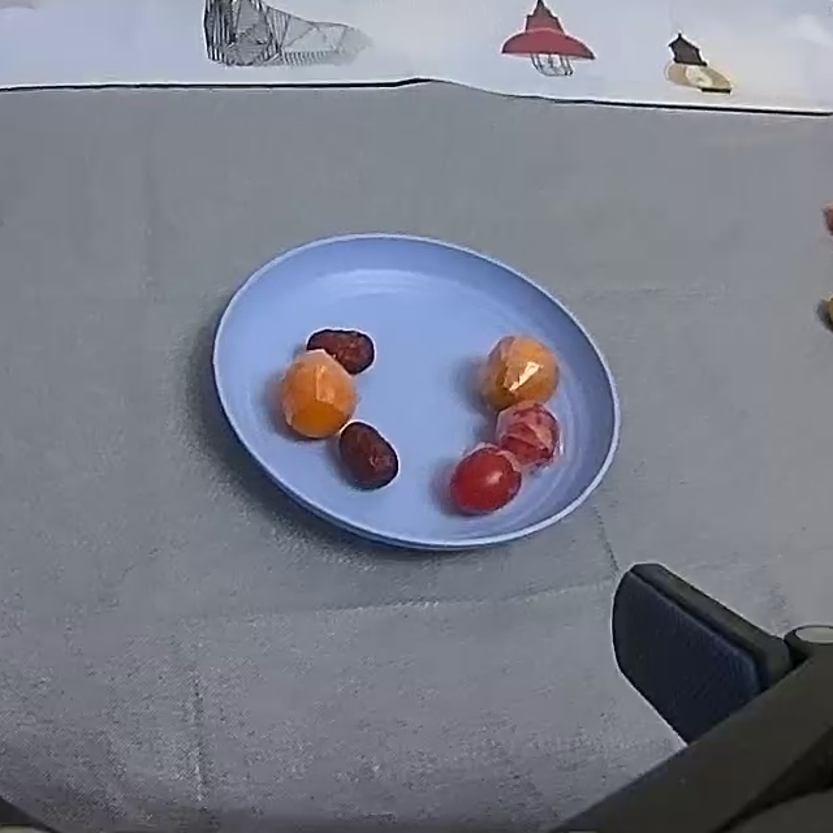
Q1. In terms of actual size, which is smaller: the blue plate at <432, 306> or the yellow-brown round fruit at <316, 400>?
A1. The yellow-brown round fruit.

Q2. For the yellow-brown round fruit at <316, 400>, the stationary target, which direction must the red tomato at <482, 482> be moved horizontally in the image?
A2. Left.

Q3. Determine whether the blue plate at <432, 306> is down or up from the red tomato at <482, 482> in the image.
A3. Up.

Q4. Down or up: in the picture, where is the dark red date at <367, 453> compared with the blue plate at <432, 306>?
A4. Down.

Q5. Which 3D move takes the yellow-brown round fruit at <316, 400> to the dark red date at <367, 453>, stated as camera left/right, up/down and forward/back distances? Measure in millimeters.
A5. Right 22 millimeters / down 23 millimeters / back 7 millimeters.

